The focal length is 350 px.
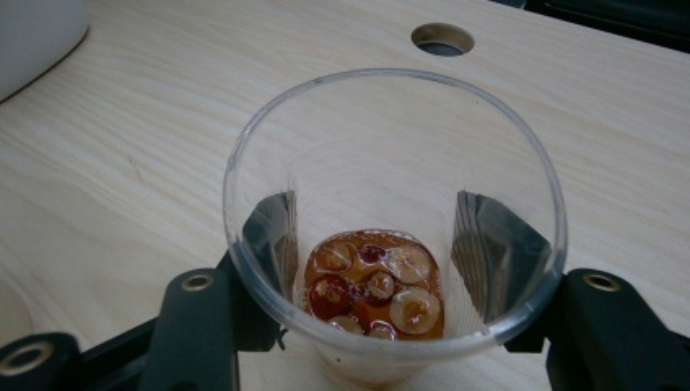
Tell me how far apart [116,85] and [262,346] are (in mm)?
239

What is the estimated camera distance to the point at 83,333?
14.4cm

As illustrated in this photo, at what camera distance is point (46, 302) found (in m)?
0.152

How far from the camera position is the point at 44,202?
0.598ft

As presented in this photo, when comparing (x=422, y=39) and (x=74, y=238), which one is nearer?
(x=74, y=238)

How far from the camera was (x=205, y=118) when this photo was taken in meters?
0.221

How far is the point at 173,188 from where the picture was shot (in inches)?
7.42

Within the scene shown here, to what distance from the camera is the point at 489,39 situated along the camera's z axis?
10.93 inches

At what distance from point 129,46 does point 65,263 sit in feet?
0.601

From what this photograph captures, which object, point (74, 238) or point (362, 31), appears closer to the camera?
point (74, 238)

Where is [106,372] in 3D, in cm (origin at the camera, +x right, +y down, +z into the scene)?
(-4.2, 3.1, 6.1)

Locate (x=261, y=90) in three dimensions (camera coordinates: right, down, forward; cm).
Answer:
(-5.6, -7.1, 23.8)

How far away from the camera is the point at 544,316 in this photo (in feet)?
0.240

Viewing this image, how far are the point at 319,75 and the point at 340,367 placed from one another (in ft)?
0.627

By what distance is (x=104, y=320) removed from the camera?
0.483 ft

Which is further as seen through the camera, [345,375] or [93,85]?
[93,85]

